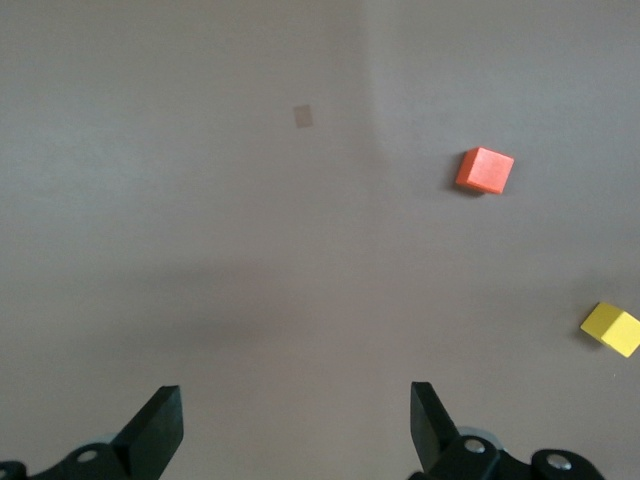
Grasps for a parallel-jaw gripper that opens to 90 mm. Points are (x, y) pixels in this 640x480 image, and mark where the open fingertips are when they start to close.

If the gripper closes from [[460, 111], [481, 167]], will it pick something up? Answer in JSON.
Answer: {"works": false, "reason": "finger_hits_object"}

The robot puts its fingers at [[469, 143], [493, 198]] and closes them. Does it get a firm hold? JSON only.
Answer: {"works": true}

